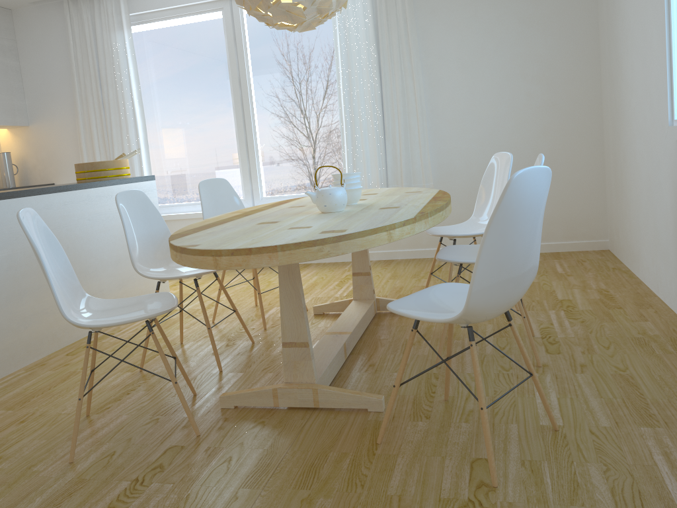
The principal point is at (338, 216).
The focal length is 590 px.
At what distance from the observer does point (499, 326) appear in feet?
10.1

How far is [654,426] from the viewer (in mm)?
1925

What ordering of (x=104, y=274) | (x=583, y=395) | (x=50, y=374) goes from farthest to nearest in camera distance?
(x=104, y=274)
(x=50, y=374)
(x=583, y=395)

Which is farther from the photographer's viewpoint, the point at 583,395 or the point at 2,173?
the point at 2,173

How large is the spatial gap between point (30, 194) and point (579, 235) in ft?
13.1

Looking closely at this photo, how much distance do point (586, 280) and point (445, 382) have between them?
205 centimetres

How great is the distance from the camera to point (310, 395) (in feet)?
7.50

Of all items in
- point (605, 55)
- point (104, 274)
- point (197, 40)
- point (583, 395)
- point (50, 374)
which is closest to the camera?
point (583, 395)

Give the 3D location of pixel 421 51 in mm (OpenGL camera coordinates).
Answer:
(695, 1388, -4901)

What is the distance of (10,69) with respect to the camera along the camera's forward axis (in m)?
5.77

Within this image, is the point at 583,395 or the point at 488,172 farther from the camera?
the point at 488,172

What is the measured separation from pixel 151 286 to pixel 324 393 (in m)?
2.52

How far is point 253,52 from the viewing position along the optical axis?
5363 mm

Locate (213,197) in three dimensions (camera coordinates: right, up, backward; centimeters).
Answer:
(-81, 13, -378)

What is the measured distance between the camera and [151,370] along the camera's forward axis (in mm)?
2934

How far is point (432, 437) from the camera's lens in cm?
200

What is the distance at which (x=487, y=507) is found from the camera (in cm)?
159

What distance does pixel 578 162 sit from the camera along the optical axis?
471 centimetres

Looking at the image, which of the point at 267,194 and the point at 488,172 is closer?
the point at 488,172

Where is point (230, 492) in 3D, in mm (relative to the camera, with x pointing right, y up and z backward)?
(-329, -838, -1781)

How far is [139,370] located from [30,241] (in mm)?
1149

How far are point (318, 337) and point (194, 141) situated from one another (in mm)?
3080

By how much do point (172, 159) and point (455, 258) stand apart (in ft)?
12.4
